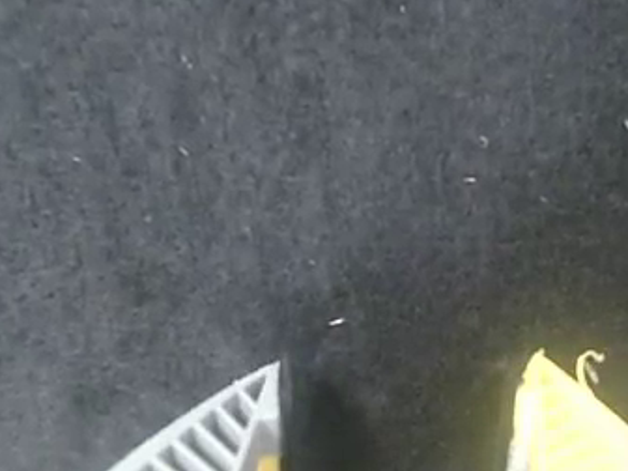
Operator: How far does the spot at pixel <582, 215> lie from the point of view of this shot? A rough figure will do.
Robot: around 13 cm
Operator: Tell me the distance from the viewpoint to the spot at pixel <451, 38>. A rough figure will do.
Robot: around 13 cm
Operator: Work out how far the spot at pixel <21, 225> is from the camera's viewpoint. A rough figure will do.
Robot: around 13 cm
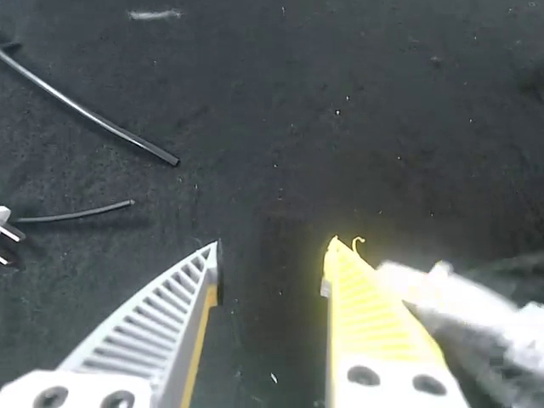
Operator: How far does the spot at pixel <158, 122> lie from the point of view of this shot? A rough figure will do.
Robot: around 22 cm
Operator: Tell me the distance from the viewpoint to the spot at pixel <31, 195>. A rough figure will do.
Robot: around 20 cm
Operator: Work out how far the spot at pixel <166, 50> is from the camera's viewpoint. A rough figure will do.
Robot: around 25 cm
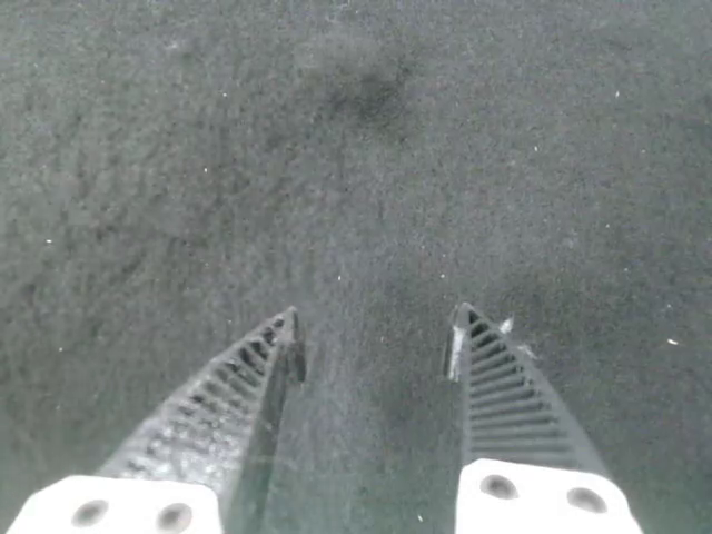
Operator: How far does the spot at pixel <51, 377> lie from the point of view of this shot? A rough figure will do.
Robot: around 16 cm
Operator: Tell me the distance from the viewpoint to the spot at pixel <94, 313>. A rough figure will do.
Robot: around 16 cm
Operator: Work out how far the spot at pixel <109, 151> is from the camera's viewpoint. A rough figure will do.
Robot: around 18 cm
